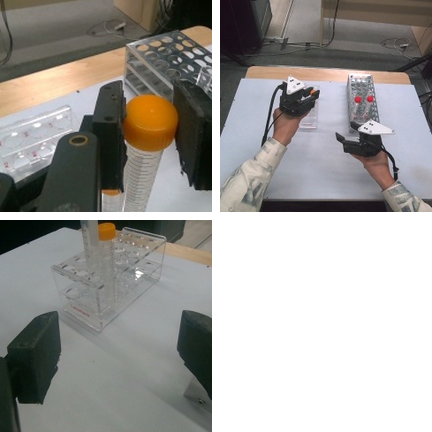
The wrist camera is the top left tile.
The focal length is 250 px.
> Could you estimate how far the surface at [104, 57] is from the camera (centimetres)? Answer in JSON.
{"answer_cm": 49.5}
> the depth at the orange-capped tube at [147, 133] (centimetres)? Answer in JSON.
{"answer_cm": 8.5}
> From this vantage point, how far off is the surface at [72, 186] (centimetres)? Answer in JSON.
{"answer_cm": 5.6}
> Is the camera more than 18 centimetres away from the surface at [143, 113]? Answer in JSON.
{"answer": false}
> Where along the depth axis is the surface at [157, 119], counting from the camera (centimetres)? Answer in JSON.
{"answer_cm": 8.8}
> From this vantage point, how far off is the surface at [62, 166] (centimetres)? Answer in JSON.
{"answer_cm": 6.2}
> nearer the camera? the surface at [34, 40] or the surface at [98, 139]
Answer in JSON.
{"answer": "surface at [98, 139]"}
